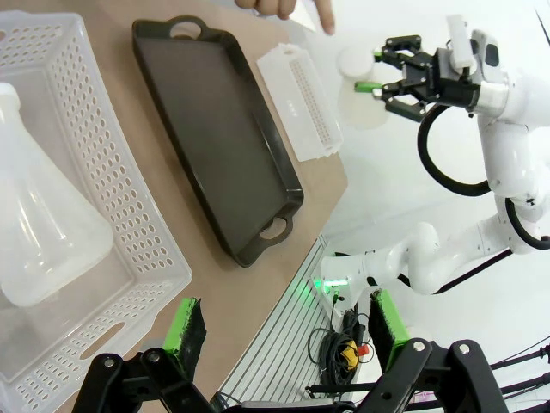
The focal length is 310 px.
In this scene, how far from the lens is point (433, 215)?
5.585 ft

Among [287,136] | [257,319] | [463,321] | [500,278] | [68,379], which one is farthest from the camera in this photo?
[463,321]

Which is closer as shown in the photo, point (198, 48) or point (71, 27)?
point (71, 27)

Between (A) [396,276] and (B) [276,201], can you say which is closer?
(B) [276,201]

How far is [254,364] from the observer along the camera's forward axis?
0.644m

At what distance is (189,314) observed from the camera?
0.112 meters

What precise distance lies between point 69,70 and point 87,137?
7.3 centimetres

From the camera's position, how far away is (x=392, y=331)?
10.2 centimetres

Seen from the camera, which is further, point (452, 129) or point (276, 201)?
point (452, 129)

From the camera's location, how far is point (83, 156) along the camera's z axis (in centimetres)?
26.6

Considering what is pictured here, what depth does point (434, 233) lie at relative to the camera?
35.90 inches

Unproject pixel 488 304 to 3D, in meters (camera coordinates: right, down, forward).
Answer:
(1.326, 0.581, 1.556)

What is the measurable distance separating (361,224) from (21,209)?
1.860m

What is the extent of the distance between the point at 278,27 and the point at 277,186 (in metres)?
0.638

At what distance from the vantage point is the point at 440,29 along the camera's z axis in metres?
1.245

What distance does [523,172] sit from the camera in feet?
1.283

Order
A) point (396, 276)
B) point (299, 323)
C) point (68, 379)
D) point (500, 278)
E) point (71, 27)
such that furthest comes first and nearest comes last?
point (500, 278)
point (396, 276)
point (299, 323)
point (71, 27)
point (68, 379)

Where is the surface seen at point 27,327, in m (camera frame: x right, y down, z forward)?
(-0.212, 0.100, 0.191)

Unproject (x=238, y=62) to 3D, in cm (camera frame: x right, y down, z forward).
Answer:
(-7.4, -30.0, 58.2)

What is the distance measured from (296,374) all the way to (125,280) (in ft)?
2.122

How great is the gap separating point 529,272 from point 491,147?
62.13 inches

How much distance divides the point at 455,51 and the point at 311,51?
55.88 inches

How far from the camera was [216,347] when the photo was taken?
0.376 m
